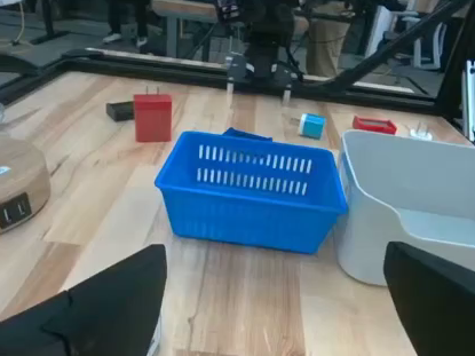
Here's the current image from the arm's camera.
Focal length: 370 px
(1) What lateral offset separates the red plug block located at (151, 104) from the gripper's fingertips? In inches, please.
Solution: In the left-right direction, the red plug block located at (151, 104) is displaced from the claw by 5.1 in to the left.
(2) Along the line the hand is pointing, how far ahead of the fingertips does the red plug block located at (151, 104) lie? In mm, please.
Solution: Measured along the approach axis, the fingertips are short of the red plug block located at (151, 104) by 373 mm.
